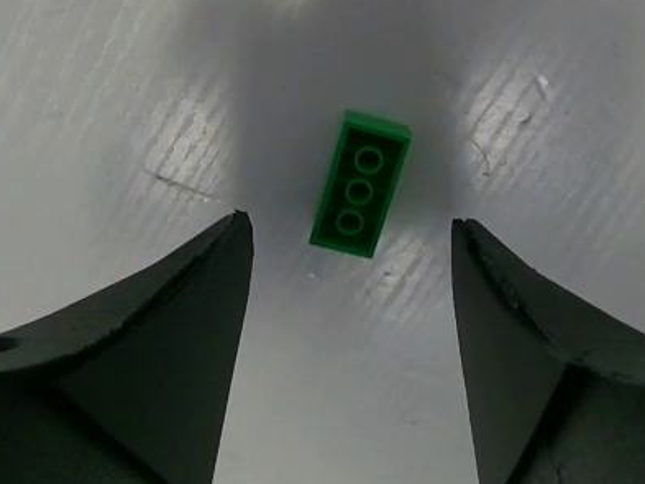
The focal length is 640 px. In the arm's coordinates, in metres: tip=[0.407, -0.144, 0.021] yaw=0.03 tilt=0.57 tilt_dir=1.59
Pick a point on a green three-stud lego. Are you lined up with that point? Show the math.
Green three-stud lego: at (360, 184)
Where the gripper would land: (350, 225)
Gap right in the picture ≈ 0.002 m
Gap up in the picture ≈ 0.009 m
Picture right, in the arm's axes = (cos(yaw), sin(yaw)) = (cos(0.03), sin(0.03)) = (1.000, 0.030)
Picture up, in the arm's axes = (-sin(yaw), cos(yaw)) = (-0.030, 1.000)
Move = gap right × picture right + gap up × picture up = 0.002 × (1.000, 0.030) + 0.009 × (-0.030, 1.000) = (0.002, 0.009) m
Goal = tip + move = (0.407, -0.144) + (0.002, 0.009) = (0.409, -0.135) m
Length of the move = √(0.002² + 0.009²) = 0.009 m
Lined up (within 0.02 m)? 0.009 < 0.02, so yes
